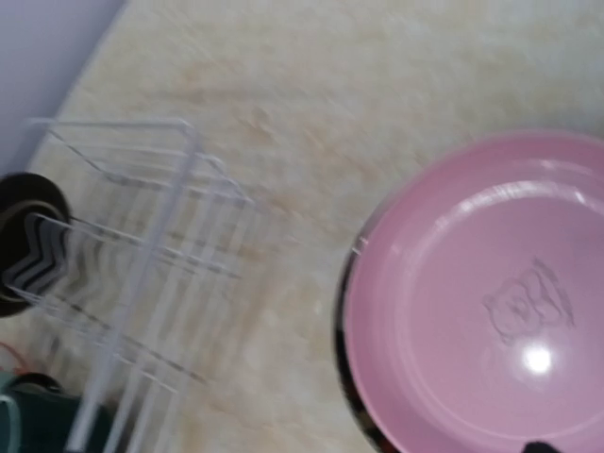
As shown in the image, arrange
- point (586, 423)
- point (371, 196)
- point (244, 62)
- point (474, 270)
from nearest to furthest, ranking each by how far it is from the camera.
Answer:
point (586, 423)
point (474, 270)
point (371, 196)
point (244, 62)

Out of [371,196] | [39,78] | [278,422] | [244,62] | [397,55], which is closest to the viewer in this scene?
[278,422]

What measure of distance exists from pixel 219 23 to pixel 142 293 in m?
0.346

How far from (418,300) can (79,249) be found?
1.398 ft

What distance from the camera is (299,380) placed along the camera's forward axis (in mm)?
343

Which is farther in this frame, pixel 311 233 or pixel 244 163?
pixel 244 163

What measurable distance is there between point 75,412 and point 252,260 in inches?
7.78

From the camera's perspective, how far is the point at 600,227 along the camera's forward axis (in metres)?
0.247

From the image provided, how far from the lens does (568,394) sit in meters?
0.228

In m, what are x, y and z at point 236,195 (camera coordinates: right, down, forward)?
(-0.057, -0.029, 0.445)

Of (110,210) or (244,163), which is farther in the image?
(110,210)

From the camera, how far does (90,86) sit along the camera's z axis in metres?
0.699

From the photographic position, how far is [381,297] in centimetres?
29.2

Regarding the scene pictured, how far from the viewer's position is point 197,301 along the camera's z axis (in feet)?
1.383

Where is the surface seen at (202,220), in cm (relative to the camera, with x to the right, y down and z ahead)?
(-9.1, -0.6, 45.6)

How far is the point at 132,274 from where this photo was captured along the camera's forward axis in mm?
480

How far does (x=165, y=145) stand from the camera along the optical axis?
1.747 feet

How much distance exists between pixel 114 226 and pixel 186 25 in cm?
29.2

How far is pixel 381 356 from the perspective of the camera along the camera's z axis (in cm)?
27.8

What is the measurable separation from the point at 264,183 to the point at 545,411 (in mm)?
292

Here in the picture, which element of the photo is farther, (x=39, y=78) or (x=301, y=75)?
(x=39, y=78)

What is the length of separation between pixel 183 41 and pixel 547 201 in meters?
0.502

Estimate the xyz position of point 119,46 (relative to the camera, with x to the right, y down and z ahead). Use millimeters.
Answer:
(-278, -281, 699)
